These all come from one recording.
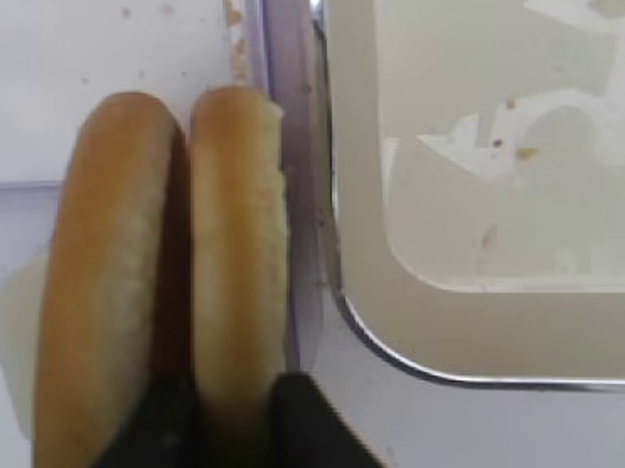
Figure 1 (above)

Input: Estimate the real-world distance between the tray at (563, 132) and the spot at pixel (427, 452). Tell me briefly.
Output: roughly 0.093 meters
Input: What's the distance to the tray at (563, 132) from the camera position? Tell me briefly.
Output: It's roughly 0.184 meters from the lens.
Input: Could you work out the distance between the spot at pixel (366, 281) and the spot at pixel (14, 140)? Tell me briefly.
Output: About 0.093 meters apart.
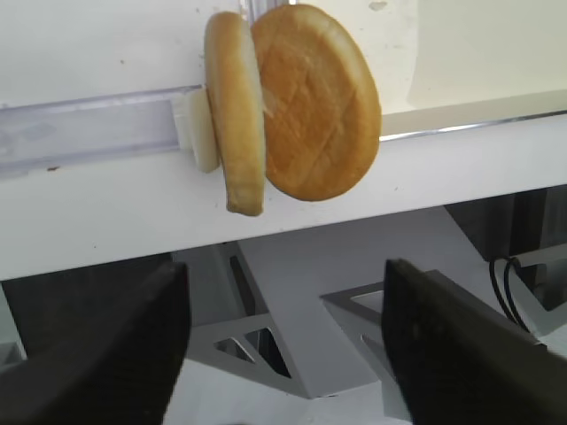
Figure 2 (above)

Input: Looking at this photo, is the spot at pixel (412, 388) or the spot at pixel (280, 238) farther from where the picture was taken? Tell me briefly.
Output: The spot at pixel (280, 238) lies farther out.
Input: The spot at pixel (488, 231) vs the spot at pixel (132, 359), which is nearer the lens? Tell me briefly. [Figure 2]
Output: That's the spot at pixel (132, 359).
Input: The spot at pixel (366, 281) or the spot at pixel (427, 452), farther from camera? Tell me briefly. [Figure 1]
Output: The spot at pixel (427, 452) is further.
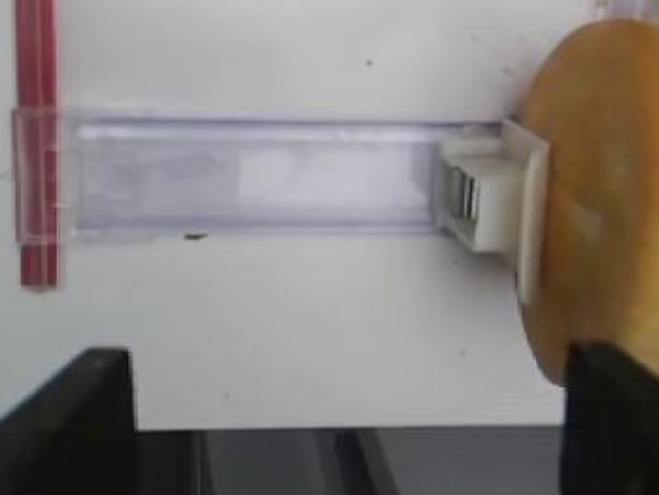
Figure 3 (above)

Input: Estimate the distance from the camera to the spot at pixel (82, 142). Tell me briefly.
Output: Depth: 0.263 meters.
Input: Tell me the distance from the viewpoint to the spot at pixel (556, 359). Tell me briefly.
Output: The camera is 0.230 meters from the spot at pixel (556, 359).
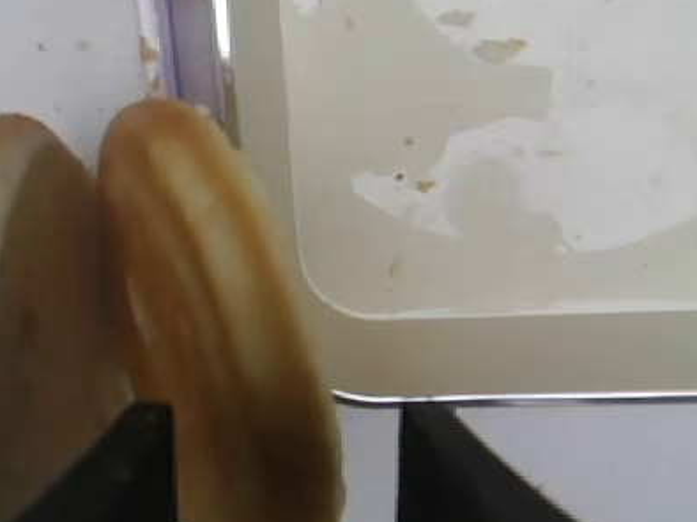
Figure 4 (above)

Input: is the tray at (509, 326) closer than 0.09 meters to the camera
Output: No
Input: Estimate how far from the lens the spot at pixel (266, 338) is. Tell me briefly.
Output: About 0.126 meters from the camera.
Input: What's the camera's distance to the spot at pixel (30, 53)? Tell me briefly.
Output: 0.195 meters.
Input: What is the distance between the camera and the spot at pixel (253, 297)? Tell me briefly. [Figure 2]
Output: It's roughly 0.572 meters from the lens.
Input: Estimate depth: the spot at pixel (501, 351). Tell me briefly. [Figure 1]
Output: It's roughly 0.189 meters from the lens.
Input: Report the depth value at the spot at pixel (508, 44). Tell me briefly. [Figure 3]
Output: Roughly 0.269 meters.
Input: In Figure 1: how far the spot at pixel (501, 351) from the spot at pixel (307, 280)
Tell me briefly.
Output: The distance is about 0.048 meters.
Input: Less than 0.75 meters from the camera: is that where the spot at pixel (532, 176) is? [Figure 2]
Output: Yes
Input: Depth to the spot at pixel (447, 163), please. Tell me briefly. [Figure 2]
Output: 0.300 meters, roughly.
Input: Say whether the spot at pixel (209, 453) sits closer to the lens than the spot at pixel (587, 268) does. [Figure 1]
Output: Yes
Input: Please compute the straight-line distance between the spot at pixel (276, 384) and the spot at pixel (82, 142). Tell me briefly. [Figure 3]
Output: Around 0.096 meters, point to point.
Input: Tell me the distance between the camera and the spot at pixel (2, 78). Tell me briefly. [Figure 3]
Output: The camera is 0.256 meters from the spot at pixel (2, 78).
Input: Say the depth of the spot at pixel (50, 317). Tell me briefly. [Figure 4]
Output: It's 0.151 meters away.
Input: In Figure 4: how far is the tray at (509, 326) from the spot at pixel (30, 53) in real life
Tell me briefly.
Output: approx 0.130 meters
